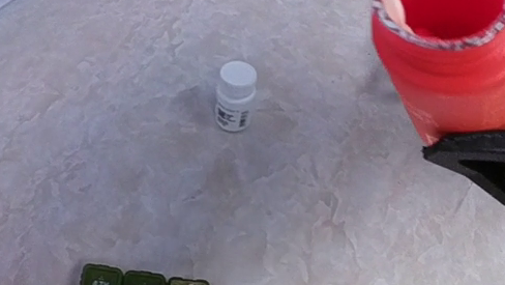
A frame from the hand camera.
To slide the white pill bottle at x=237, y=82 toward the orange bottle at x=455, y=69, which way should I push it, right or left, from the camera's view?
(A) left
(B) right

B

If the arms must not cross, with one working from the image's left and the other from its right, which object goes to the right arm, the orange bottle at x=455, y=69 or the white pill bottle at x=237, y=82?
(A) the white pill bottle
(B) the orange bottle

B

